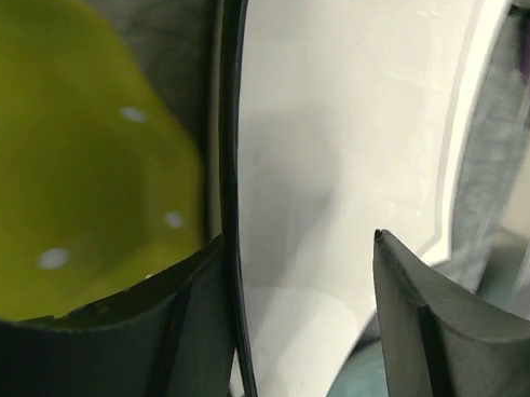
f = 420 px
Depth estimate for the yellow-green plate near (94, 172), please. (in cm) -> ~12.9 centimetres.
The yellow-green plate on the left side of the tool? -> Yes.
